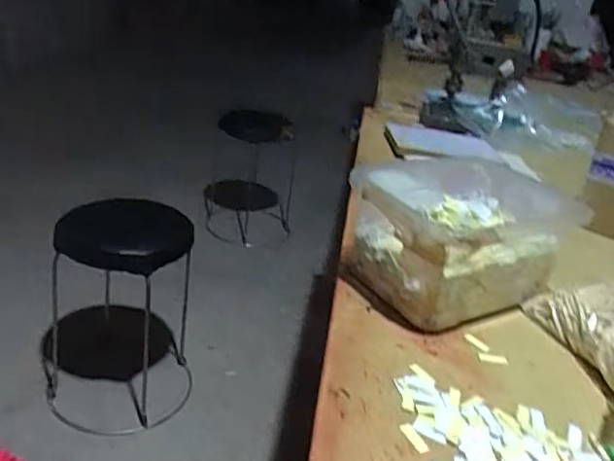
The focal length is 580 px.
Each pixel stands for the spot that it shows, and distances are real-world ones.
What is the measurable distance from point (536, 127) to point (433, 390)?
1025 mm

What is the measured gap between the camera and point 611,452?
470 millimetres

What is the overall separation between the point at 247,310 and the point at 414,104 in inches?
30.13

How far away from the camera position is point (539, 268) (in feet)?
2.134

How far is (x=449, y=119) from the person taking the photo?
140.5 cm

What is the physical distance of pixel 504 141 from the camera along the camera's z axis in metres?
1.377

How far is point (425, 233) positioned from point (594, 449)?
0.743ft

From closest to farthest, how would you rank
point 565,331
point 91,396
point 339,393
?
point 339,393 → point 565,331 → point 91,396

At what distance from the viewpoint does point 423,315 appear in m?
0.587

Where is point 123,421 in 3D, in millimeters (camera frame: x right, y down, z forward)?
(-420, 437, 1323)

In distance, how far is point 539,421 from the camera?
494 mm

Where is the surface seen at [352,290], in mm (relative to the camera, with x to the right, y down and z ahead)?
(50, 66, 642)

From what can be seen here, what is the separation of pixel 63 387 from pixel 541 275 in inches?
46.01

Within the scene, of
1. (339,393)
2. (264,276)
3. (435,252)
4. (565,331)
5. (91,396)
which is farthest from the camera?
(264,276)

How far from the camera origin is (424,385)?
20.17 inches

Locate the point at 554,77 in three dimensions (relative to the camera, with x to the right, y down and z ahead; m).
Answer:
(0.943, -0.584, 2.201)

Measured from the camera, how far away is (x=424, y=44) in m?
2.471

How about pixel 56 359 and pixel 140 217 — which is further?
pixel 56 359

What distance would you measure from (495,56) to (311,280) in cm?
91.9

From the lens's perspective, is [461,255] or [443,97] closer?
[461,255]

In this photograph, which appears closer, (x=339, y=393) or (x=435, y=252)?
(x=339, y=393)

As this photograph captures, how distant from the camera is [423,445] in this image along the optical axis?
0.449 m

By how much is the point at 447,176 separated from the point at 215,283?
3.982 feet
